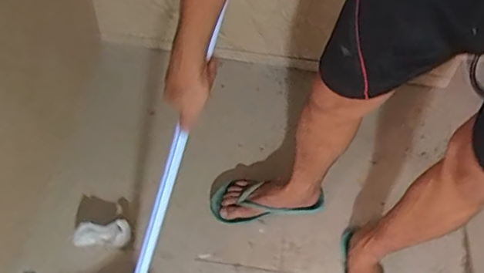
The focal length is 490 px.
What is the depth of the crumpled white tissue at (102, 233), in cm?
103.8
